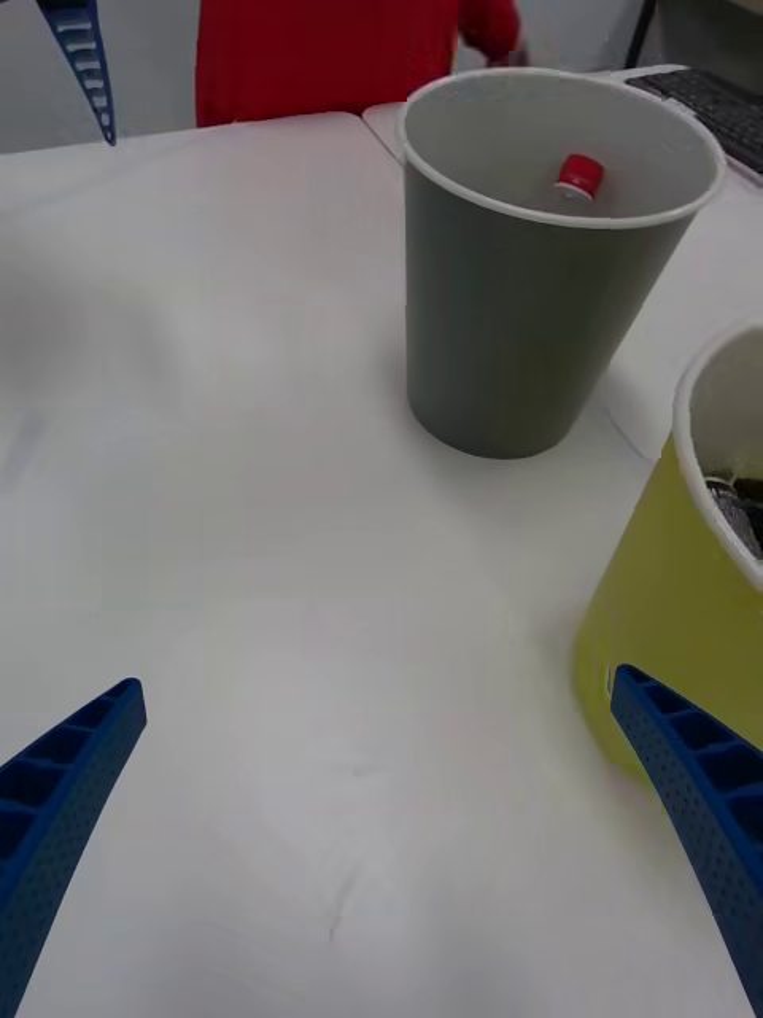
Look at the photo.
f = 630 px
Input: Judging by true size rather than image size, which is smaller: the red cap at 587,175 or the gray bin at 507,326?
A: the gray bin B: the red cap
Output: B
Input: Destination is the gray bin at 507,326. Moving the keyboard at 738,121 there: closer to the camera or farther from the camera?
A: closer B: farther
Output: A
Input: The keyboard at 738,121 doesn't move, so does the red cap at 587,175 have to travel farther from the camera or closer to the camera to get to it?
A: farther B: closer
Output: A
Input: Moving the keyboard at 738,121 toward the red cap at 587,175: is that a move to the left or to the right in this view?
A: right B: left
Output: B
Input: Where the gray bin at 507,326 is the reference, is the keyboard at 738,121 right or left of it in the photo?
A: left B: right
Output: B
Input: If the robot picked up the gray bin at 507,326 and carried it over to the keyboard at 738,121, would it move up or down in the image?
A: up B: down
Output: A
